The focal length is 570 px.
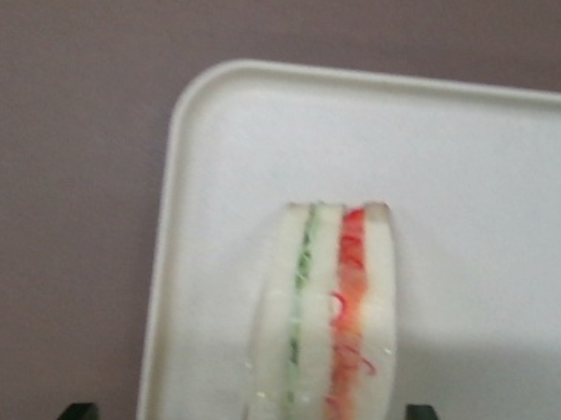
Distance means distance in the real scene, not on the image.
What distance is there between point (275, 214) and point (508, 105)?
0.388ft

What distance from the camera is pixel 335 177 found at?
26.4cm

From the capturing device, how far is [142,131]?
274 millimetres

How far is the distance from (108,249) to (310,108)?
0.116m

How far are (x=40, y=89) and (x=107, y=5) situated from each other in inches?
2.01

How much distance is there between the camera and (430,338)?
0.257 meters

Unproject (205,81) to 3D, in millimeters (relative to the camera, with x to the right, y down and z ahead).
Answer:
(-33, -58, 263)

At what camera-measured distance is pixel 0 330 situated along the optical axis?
0.273 metres

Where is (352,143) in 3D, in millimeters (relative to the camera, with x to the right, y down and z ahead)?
(33, -30, 265)

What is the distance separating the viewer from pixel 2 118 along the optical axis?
279mm

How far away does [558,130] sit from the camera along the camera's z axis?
0.852ft

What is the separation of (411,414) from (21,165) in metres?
0.220

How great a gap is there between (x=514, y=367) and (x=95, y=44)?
247mm

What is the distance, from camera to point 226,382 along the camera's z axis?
0.262 meters

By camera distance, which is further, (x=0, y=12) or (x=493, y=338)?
(x=0, y=12)

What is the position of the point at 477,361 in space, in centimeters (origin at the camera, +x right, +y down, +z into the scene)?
(9.0, 6.9, 25.5)

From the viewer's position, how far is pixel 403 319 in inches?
10.17

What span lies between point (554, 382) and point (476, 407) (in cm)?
3.7

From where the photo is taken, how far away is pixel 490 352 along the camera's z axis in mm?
255
